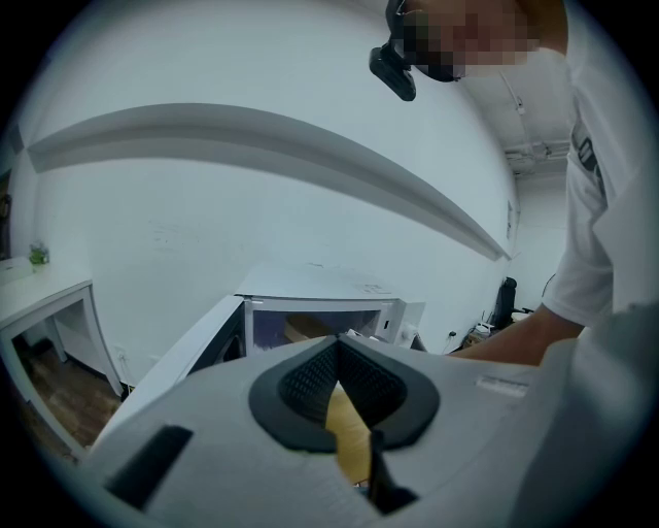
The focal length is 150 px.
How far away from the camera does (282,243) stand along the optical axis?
2.036ft

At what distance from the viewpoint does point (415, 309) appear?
0.356 meters

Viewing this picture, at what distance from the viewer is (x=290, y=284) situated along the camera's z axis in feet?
1.105

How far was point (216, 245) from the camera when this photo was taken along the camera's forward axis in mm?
529

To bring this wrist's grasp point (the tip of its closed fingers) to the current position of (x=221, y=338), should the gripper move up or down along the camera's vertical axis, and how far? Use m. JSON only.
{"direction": "down", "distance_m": 0.034}

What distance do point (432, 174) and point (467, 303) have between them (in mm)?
1502

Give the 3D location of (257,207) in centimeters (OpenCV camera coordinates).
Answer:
(-29.2, -21.6, 56.4)

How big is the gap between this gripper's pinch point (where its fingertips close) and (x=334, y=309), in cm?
20.1

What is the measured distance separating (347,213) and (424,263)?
0.646 m

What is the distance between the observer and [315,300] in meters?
0.288

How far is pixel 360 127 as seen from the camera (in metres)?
0.499

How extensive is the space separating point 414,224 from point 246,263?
0.918 metres

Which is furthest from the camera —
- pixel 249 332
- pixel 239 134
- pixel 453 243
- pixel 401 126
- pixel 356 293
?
pixel 453 243

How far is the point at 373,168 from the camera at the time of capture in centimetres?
67.0

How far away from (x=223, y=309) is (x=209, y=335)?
6.0 cm

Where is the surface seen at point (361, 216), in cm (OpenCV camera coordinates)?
(14.6, -22.4, 72.8)

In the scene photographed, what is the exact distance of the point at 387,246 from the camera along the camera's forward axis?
0.811 meters

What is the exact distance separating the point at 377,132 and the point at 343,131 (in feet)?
0.541

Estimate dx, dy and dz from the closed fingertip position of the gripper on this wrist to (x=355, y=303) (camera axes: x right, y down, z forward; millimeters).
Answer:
(43, 35, 212)

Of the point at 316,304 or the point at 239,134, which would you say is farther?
the point at 239,134

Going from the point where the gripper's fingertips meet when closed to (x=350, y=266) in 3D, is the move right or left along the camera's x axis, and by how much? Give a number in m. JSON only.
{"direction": "right", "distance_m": 0.084}

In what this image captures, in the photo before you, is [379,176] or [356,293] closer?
[356,293]

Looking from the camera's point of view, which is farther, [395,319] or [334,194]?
[334,194]

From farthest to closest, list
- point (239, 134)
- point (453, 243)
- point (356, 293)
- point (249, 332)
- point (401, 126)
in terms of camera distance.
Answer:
1. point (453, 243)
2. point (401, 126)
3. point (239, 134)
4. point (356, 293)
5. point (249, 332)

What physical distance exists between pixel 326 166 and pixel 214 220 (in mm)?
521

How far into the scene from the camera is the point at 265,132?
1.618 ft

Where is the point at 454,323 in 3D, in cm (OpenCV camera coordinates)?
(127.9, 63.6, 131.2)
